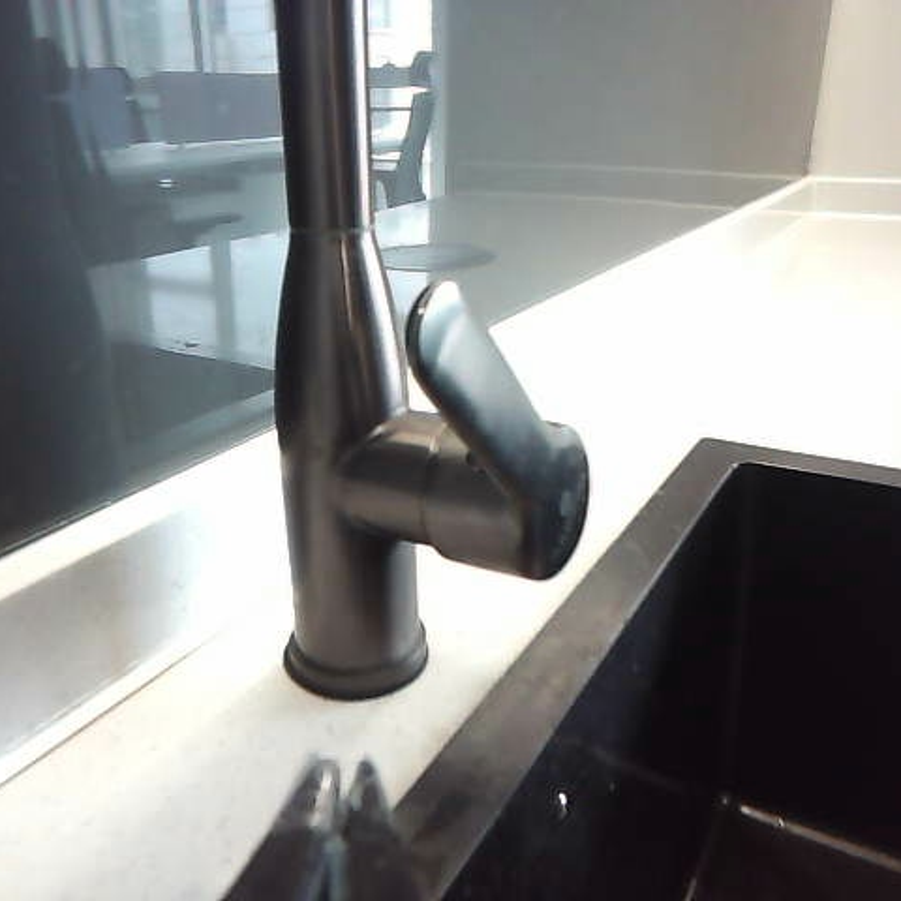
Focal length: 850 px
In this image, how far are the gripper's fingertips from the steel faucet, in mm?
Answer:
146
